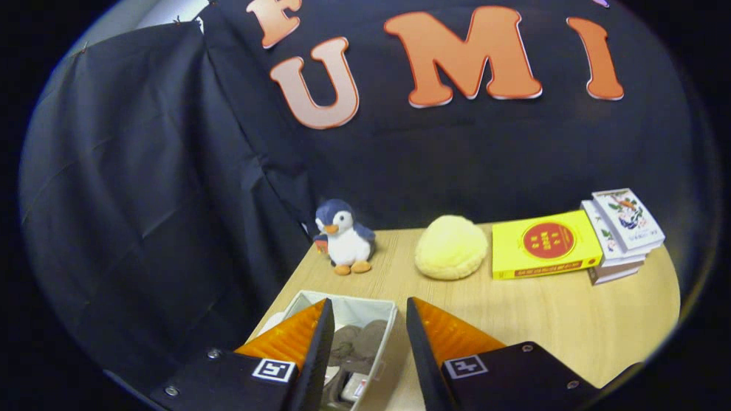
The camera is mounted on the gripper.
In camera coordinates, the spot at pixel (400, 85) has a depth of 56.2cm.
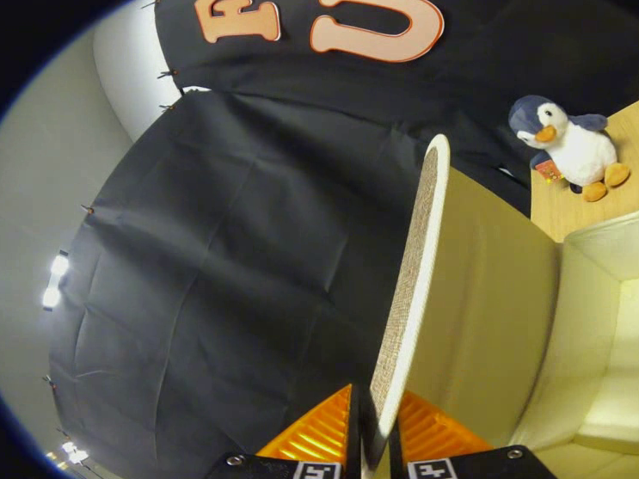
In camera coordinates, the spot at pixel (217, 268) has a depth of 70.7cm.
